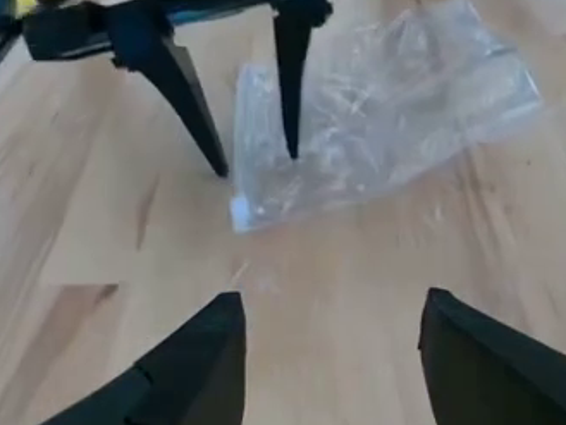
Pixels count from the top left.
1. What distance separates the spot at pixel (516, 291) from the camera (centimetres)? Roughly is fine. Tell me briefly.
Approximately 24 centimetres.
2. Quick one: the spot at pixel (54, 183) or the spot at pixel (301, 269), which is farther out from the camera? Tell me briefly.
The spot at pixel (54, 183) is the farther one.
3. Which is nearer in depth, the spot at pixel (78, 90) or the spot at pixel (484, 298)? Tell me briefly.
The spot at pixel (484, 298) is nearer the lens.
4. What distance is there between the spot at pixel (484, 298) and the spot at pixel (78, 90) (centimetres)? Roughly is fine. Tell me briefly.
Just about 29 centimetres.
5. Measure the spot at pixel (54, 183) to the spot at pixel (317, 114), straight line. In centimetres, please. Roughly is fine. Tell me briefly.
Roughly 16 centimetres in a straight line.
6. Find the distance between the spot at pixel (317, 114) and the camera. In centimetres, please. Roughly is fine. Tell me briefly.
I'd say 34 centimetres.
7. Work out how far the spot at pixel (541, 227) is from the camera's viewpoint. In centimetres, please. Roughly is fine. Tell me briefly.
Somewhere near 26 centimetres.
